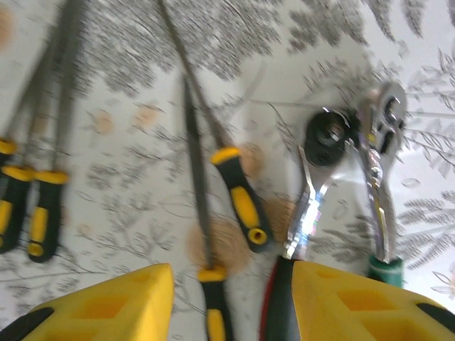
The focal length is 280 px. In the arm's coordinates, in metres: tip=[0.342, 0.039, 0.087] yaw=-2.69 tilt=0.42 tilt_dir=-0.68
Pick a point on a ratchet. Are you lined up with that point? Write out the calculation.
Ratchet: pixel (318, 181)
Spot straight below the gripper: (251, 229)
Error right in the image ≈ 0.034 m
Error up in the image ≈ 0.026 m
Image right, in the arm's axes = (cos(yaw), sin(yaw)) = (cos(-2.69), sin(-2.69)) = (-0.900, -0.436)
Image up, in the arm's axes = (-sin(yaw), cos(yaw)) = (0.436, -0.900)
Move = error right × image right + error up × image up = 0.034 × (-0.900, -0.436) + 0.026 × (0.436, -0.900) = (-0.019, -0.038) m
Goal = tip + move = (0.342, 0.039) + (-0.019, -0.038) = (0.323, 0.001) m
Length of the move = √((-0.019)² + (-0.038)²) = 0.042 m
Lined up (within 0.02 m)? 0.042 ≥ 0.02, so no
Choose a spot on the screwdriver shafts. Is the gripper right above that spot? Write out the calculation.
Screwdriver shafts: pixel (194, 163)
Spot straight below the gripper: (251, 229)
Error right in the image ≈ -0.035 m
Error up in the image ≈ 0.035 m
Image right, in the arm's axes = (cos(yaw), sin(yaw)) = (cos(-2.69), sin(-2.69)) = (-0.900, -0.436)
Image up, in the arm's axes = (-sin(yaw), cos(yaw)) = (0.436, -0.900)
Move = error right × image right + error up × image up = -0.035 × (-0.900, -0.436) + 0.035 × (0.436, -0.900) = (0.047, -0.016) m
Goal = tip + move = (0.342, 0.039) + (0.047, -0.016) = (0.389, 0.023) m
Length of the move = √(0.047² + (-0.016)²) = 0.050 m
Lined up (within 0.02 m)? 0.050 ≥ 0.02, so no
